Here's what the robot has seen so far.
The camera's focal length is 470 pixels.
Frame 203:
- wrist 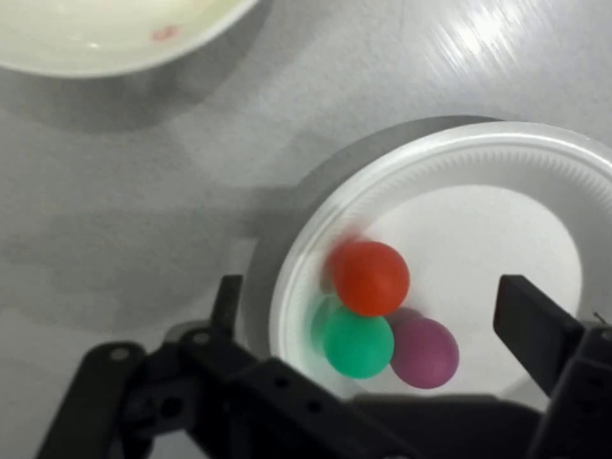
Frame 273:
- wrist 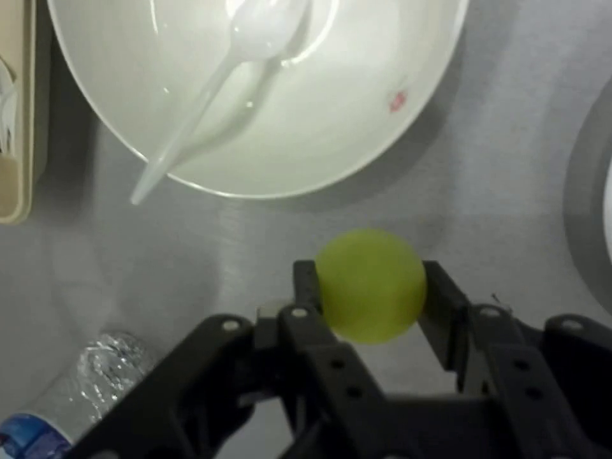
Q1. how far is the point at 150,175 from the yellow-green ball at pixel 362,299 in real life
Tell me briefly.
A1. About 12.3 cm.

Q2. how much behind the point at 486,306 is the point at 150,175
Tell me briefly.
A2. About 8.4 cm.

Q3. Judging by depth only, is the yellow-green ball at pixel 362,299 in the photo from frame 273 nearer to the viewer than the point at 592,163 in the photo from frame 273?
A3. yes

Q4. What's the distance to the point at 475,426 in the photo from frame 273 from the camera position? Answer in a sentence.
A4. It's about 9.1 cm away.

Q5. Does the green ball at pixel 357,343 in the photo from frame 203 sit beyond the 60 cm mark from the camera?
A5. no

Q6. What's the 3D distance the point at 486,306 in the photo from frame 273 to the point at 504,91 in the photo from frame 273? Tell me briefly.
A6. Close to 15.4 cm.

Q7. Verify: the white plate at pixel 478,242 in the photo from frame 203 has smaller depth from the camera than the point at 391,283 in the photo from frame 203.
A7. no

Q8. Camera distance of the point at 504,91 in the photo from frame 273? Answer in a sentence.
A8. The depth is 24.6 cm.

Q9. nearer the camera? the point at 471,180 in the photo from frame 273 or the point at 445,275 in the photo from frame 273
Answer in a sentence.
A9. That would be the point at 445,275 in the photo from frame 273.

